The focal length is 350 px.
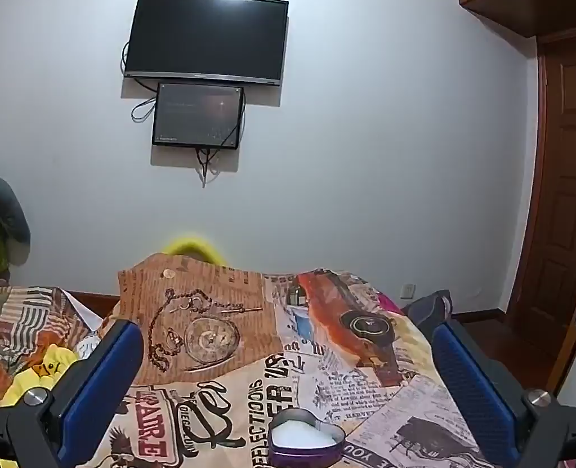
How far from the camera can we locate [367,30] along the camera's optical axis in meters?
1.553

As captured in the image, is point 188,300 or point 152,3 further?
point 152,3

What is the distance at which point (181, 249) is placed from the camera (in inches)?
63.13

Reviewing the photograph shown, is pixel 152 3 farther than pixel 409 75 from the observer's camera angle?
No

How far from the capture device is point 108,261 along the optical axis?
5.126ft

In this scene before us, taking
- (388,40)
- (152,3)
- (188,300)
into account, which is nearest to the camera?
(188,300)

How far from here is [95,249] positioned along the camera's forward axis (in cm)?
153.4

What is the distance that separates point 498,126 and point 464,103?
312 millimetres

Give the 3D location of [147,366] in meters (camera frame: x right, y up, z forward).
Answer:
(-0.301, -0.286, 0.665)

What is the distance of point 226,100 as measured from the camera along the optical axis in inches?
56.98

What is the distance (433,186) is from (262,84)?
3.526ft

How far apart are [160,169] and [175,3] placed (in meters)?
0.807

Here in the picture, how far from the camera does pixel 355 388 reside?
1.751 feet

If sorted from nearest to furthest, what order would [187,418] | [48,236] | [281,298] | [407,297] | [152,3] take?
[187,418], [281,298], [152,3], [48,236], [407,297]

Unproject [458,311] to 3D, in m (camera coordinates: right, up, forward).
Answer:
(1.142, -0.528, 2.095)

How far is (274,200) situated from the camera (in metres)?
1.665

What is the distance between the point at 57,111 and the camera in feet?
4.417

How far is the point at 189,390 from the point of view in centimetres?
58.7

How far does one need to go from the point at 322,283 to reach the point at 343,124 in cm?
92.7

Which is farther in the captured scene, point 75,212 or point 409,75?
point 409,75

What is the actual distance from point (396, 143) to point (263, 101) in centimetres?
72.7

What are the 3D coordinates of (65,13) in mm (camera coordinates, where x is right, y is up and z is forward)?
(-1142, 1119, 1227)

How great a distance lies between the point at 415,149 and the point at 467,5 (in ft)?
3.390
